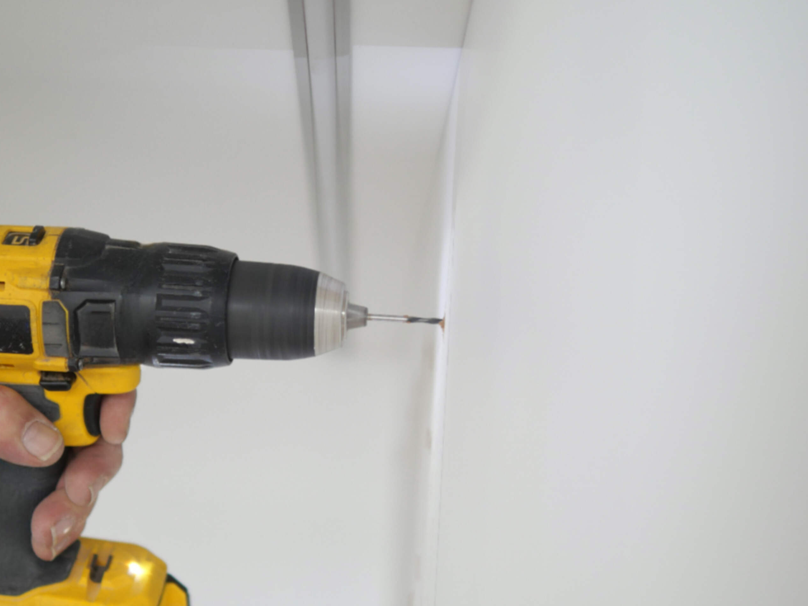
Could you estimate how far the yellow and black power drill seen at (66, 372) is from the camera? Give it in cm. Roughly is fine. 31 cm
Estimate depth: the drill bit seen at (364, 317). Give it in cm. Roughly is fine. 32 cm
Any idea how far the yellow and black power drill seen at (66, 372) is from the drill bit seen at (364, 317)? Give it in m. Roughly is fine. 0.12 m
